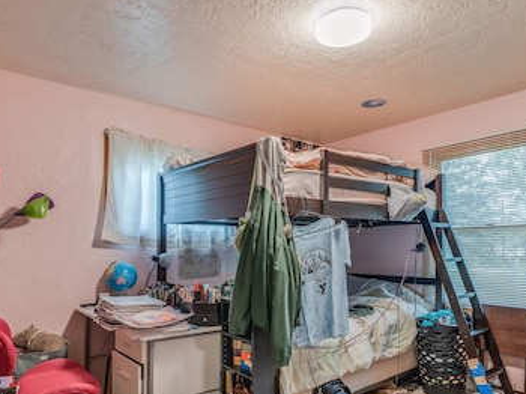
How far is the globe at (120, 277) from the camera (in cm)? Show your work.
Endpoints: (103, 277), (137, 277)
Actual size ~ 26.0 cm
Size in pixels = 137 - 103 = 34 px
Focal length ~ 410 px
Depth = focal length * actual size / size in pixels = 410 * 26.0 / 34 = 313.5 cm
